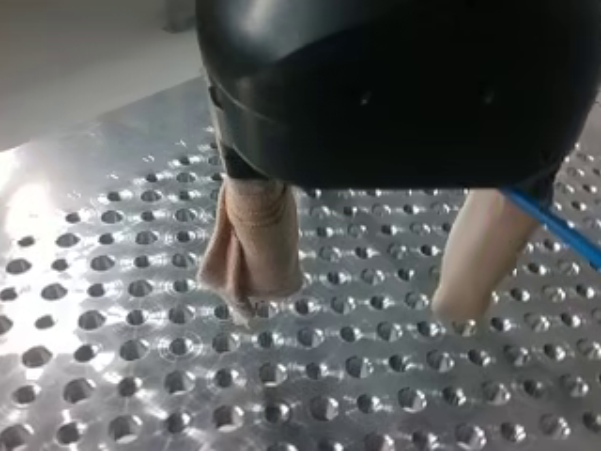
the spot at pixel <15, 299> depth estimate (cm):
20.0
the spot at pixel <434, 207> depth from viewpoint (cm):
26.1
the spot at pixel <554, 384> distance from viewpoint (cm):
18.3
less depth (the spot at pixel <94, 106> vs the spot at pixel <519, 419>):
spot at pixel <519, 419>
